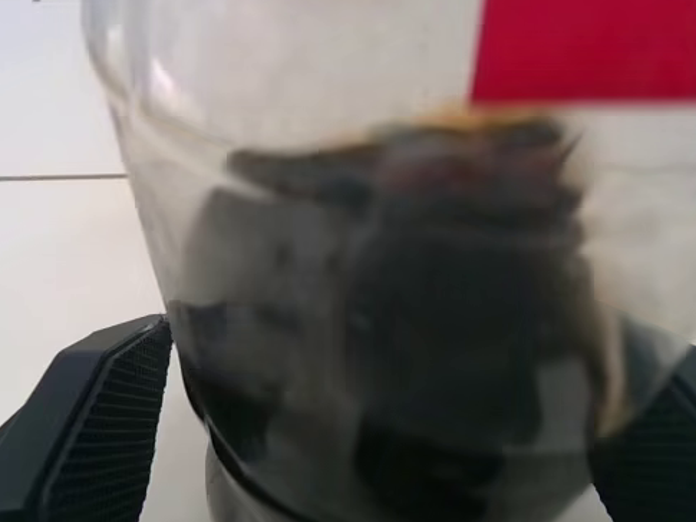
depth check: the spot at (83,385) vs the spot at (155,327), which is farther The spot at (155,327)
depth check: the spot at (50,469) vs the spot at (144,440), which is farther The spot at (144,440)
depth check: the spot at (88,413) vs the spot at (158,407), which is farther The spot at (158,407)
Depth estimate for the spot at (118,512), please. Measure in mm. Approx. 71 mm
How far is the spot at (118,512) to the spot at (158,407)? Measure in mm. Approx. 19 mm
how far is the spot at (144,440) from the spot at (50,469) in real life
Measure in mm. Approx. 23 mm
